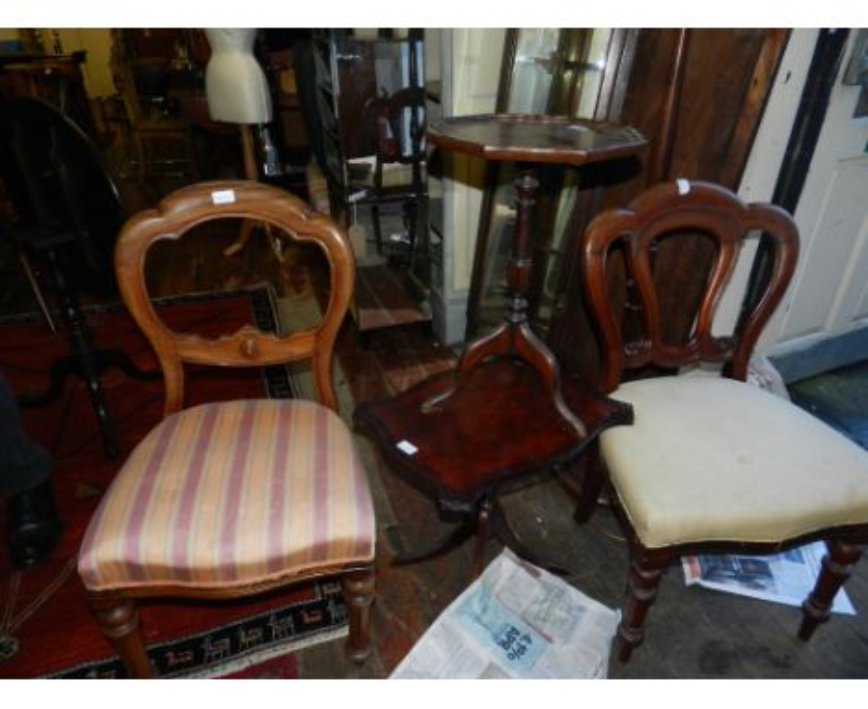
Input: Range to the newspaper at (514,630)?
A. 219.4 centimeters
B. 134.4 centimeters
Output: B
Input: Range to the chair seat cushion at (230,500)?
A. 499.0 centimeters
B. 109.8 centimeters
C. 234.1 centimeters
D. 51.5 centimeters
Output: B
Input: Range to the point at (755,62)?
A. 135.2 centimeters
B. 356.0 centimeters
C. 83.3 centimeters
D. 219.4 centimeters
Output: A
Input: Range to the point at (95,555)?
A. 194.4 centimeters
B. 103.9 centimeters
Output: B
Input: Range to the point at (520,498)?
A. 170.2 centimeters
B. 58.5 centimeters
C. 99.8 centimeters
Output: A
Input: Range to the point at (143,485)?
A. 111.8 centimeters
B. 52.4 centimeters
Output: A
